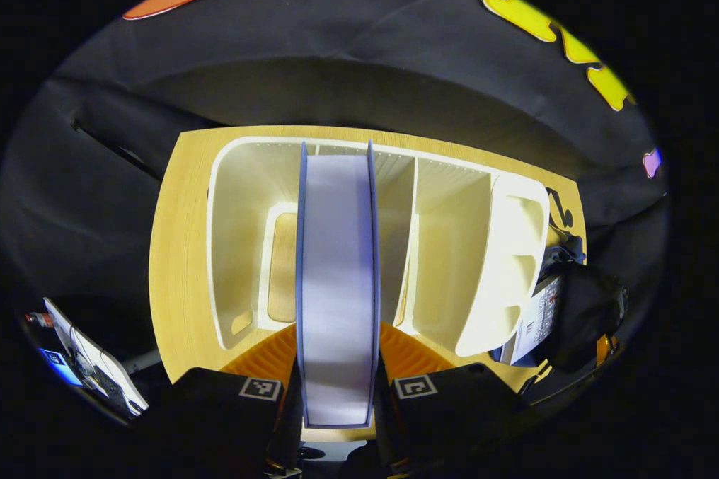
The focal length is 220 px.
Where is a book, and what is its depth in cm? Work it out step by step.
Position in the image: (338, 274)
Edges: (295, 286), (379, 285)
Apparent size = sqrt((379 - 295)^2 + (286 - 285)^2) = 84 px
Physical size ≈ 4.0 cm
Distance = focal length * physical size / apparent size = 220 * 4.0 / 84 = 10.5 cm
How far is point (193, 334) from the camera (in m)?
0.276
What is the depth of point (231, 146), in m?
0.164
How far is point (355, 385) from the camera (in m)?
0.087
